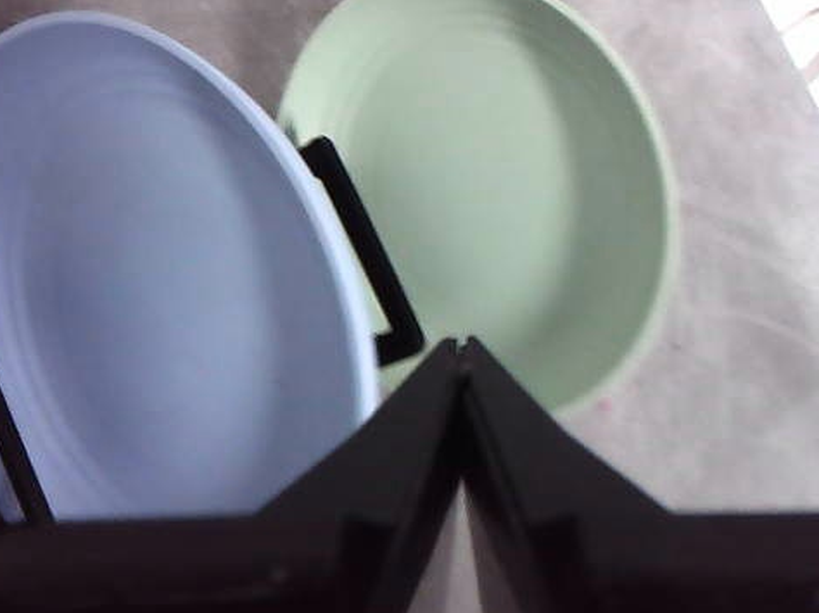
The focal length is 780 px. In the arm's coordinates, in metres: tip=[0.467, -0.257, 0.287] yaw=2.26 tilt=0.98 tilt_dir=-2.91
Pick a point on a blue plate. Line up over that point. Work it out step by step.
Blue plate: at (118, 273)
Going straight down, the gripper lands at: (104, 534)
Offset right in the image ≈ -0.030 m
Offset up in the image ≈ 0.072 m
Image right, in the arm's axes = (cos(yaw), sin(yaw)) = (cos(2.26), sin(2.26)) = (-0.636, 0.772)
Image up, in the arm's axes = (-sin(yaw), cos(yaw)) = (-0.772, -0.636)
Move = offset right × image right + offset up × image up = -0.030 × (-0.636, 0.772) + 0.072 × (-0.772, -0.636) = (-0.037, -0.069) m
Target = tip + move = (0.467, -0.257) + (-0.037, -0.069) = (0.430, -0.326) m
Length of the move = √((-0.037)² + (-0.069)²) = 0.078 m
Lined up already (within 0.02 m)? 0.078 ≥ 0.02, so no
